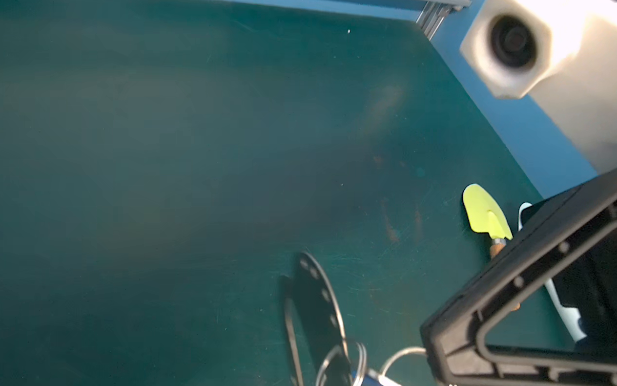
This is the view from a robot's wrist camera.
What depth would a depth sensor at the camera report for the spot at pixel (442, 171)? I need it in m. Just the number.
0.465
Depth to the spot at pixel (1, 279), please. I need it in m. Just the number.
0.250
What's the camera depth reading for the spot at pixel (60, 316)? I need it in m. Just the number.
0.246
